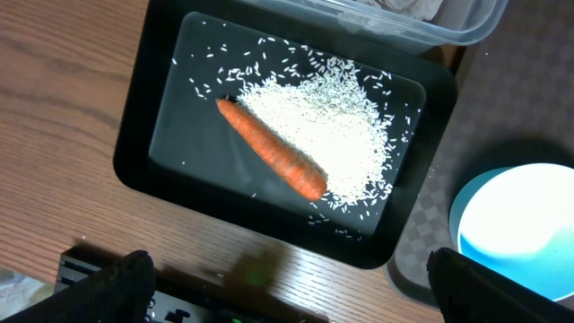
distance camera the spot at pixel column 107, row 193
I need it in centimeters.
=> 31.6cm
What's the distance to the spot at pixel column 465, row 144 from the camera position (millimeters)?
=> 272mm
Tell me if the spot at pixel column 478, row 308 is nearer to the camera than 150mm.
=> Yes
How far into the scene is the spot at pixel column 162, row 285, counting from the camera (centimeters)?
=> 31.1cm
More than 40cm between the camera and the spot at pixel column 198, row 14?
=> No
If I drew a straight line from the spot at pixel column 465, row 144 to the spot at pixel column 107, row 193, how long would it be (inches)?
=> 14.6in
